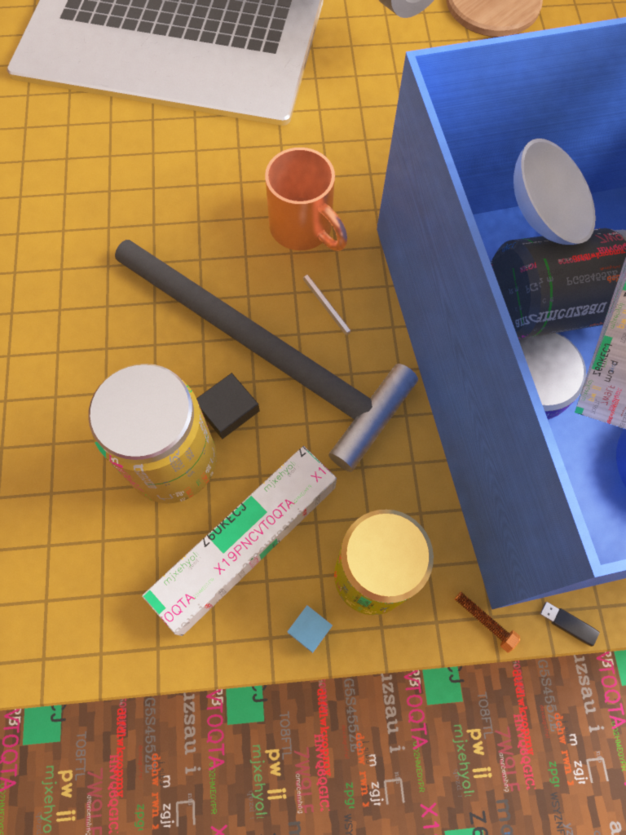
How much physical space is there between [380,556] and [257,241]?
383mm

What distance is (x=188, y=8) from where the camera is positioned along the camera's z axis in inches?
31.84

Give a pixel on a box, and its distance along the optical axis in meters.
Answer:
[240,541], 0.563 meters

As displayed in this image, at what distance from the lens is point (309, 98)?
0.779 m

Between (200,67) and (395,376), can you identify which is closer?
(395,376)

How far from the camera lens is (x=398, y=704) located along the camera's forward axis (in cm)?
127.4

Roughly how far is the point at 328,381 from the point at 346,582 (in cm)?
20.5

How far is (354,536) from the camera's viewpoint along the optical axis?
48.0 centimetres

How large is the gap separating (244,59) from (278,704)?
42.32 inches

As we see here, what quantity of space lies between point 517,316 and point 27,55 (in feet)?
2.092

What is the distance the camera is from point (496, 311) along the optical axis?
1.437 ft

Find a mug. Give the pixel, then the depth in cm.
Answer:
(302,184), 70.5 cm

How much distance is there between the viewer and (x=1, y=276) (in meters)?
0.692

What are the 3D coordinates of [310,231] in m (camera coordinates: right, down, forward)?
(-0.003, -0.187, 0.678)

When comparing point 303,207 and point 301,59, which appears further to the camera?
point 301,59

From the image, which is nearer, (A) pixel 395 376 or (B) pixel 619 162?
(A) pixel 395 376

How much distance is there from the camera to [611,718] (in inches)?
50.03

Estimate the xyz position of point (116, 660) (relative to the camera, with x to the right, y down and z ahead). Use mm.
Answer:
(-165, 204, 564)

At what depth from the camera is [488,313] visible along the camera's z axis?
0.453 m
